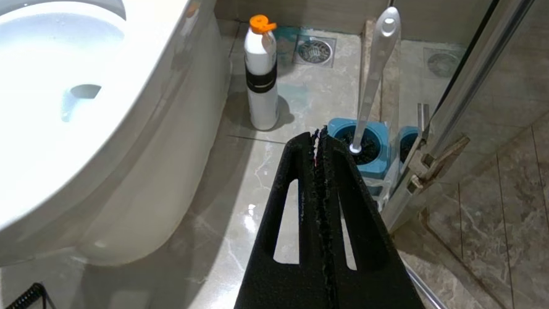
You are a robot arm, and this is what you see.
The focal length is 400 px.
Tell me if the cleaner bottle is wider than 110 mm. no
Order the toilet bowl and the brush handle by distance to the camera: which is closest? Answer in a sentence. The nearer one is the brush handle.
